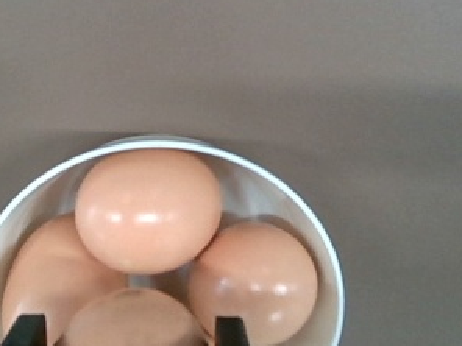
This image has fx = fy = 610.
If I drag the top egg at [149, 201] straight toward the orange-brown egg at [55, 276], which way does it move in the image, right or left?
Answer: left
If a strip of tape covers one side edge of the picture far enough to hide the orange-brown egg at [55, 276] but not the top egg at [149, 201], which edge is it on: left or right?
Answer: left
